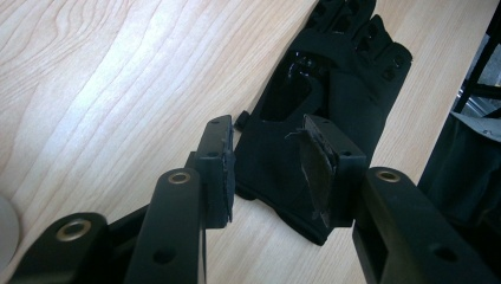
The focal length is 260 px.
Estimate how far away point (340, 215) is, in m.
0.09
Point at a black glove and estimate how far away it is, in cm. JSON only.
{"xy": [338, 78], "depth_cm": 18.8}
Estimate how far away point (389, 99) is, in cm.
20.7
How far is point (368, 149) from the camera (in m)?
0.18
